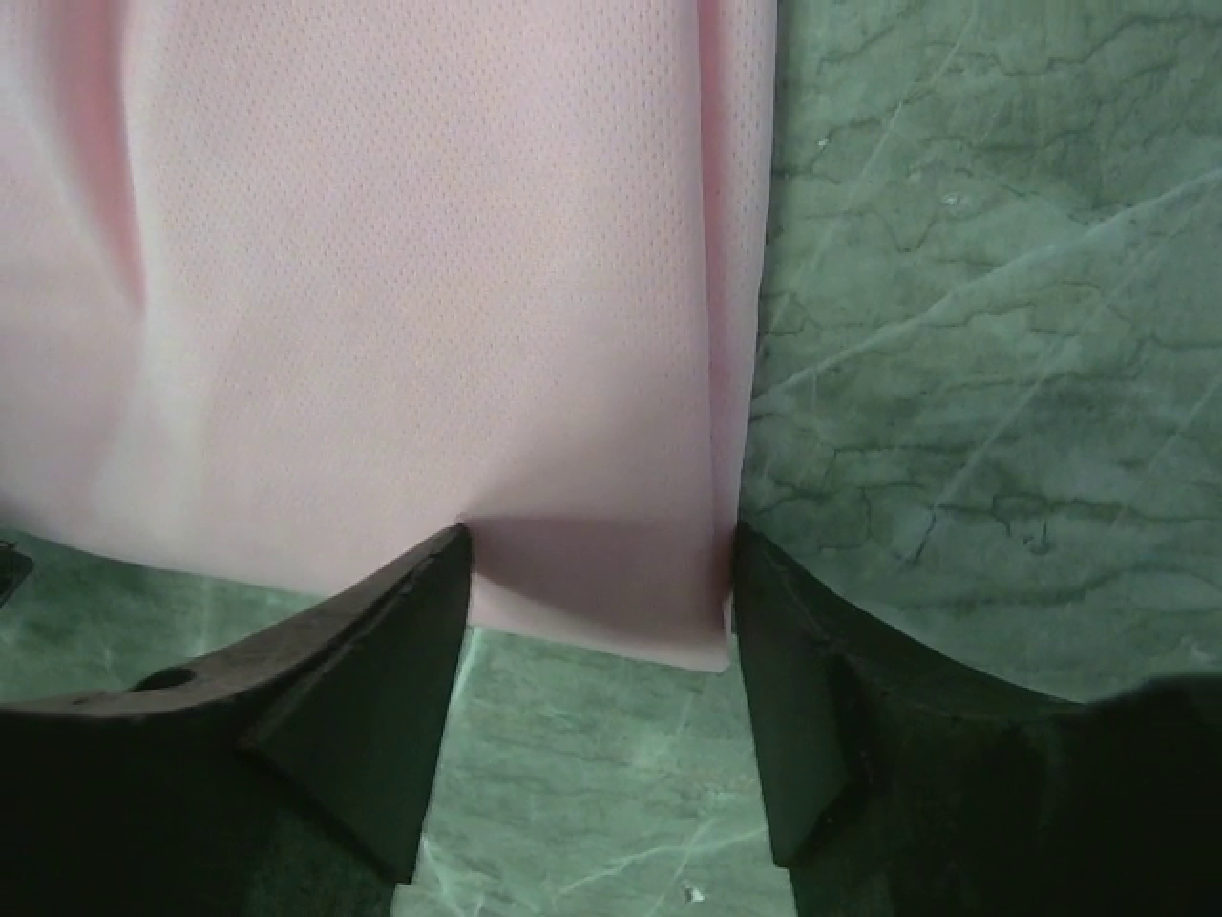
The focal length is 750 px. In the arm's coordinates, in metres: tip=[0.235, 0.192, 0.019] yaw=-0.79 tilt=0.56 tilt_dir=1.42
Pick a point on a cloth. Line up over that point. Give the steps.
Cloth: pixel (367, 276)
Going straight down, the gripper lands at: (599, 548)
Gap right in the image ≈ -0.043 m
Gap up in the image ≈ 0.051 m
Image right, in the arm's axes = (cos(yaw), sin(yaw)) = (cos(-0.79), sin(-0.79)) = (0.704, -0.710)
Image up, in the arm's axes = (-sin(yaw), cos(yaw)) = (0.710, 0.704)
Move = gap right × image right + gap up × image up = -0.043 × (0.704, -0.710) + 0.051 × (0.710, 0.704) = (0.006, 0.066) m
Target = tip + move = (0.235, 0.192) + (0.006, 0.066) = (0.241, 0.258) m
Distance to move = √(0.006² + 0.066²) = 0.066 m
Lined up to begin with (within 0.02 m)? 0.066 ≥ 0.02, so no
